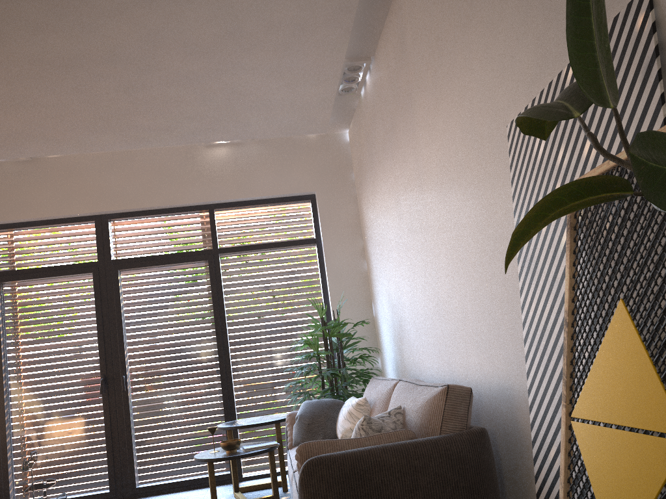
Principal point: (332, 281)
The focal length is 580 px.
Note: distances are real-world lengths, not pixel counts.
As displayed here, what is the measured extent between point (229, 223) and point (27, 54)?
2693mm

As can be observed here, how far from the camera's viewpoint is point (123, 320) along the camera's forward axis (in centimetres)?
599

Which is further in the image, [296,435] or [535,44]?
[296,435]

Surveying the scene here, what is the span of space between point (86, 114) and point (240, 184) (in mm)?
1724

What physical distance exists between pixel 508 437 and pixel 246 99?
357cm

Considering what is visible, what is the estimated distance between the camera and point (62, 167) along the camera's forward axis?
19.6 ft

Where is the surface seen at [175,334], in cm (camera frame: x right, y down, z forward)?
(-165, 56, 603)

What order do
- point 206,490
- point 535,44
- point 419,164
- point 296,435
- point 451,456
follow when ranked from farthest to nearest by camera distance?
point 206,490 > point 296,435 > point 419,164 > point 451,456 > point 535,44

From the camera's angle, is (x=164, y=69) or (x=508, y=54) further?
(x=164, y=69)

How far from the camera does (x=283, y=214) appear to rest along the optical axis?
634 centimetres

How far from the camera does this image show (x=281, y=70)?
4591mm

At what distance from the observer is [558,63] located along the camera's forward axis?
2079 millimetres

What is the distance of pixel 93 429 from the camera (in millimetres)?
5812

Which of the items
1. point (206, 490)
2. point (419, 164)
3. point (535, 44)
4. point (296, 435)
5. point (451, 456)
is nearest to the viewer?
point (535, 44)

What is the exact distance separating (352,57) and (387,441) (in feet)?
10.9

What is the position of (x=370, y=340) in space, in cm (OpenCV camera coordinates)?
(39, 63, 607)

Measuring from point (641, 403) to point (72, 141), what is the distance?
5.33 meters

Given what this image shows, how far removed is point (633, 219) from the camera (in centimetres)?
160

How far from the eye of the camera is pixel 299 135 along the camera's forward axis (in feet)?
20.6

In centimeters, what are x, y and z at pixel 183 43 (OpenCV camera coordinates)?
(-105, -167, 404)

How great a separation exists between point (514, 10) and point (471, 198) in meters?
0.96

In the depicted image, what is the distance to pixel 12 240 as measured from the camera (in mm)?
5993

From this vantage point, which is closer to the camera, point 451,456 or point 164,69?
point 451,456
